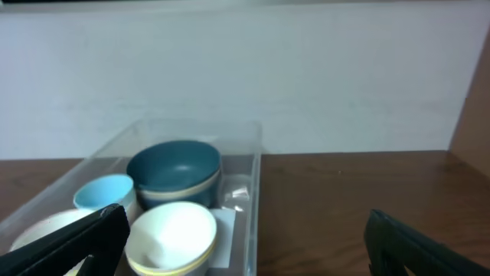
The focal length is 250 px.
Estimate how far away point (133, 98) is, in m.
0.59
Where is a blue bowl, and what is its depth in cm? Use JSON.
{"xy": [176, 164], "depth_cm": 51.5}
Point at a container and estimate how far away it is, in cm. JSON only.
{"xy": [233, 137], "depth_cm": 61.9}
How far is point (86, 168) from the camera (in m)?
0.38
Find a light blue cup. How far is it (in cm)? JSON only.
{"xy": [109, 190], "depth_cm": 36.9}
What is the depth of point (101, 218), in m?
0.09
